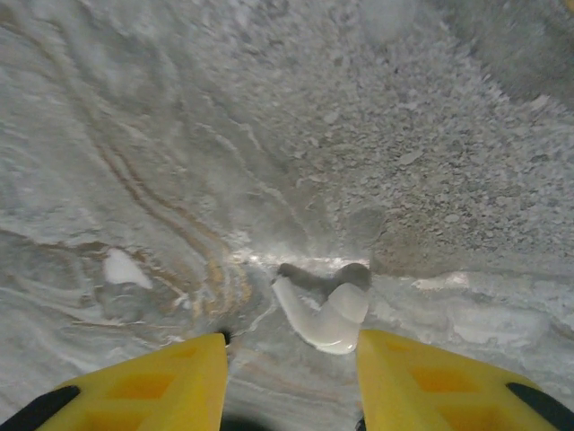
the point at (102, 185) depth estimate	5 in
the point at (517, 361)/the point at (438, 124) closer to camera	the point at (438, 124)
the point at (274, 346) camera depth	5 in
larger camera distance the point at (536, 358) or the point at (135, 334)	the point at (135, 334)
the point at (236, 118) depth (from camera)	4 in
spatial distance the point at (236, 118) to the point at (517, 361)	4 in
